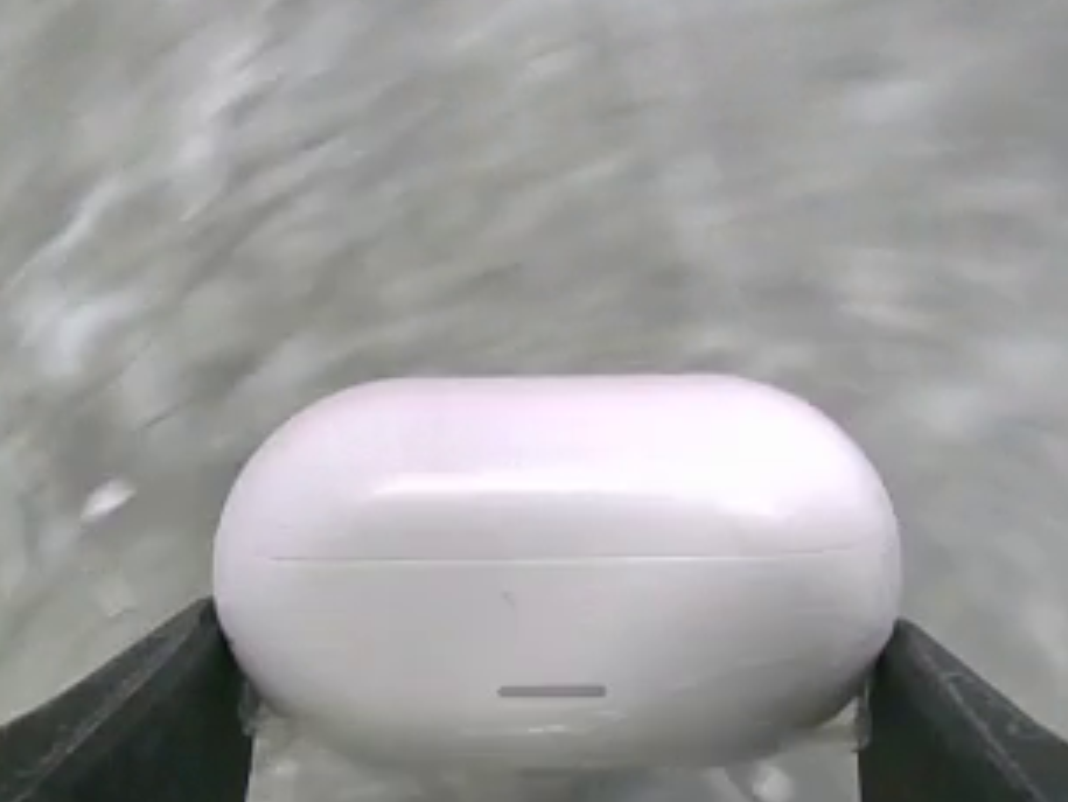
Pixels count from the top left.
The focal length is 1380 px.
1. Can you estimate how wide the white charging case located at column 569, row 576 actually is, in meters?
0.037 meters
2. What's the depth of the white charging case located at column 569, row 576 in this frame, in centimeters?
12.6 centimeters
